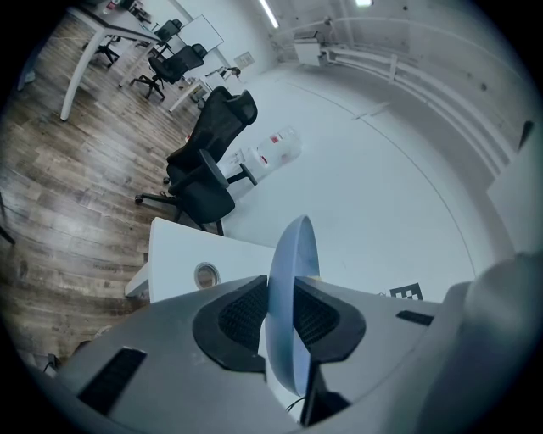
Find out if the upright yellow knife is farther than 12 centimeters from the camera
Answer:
not visible
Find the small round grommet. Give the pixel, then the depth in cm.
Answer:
(205, 275), 23.0 centimeters
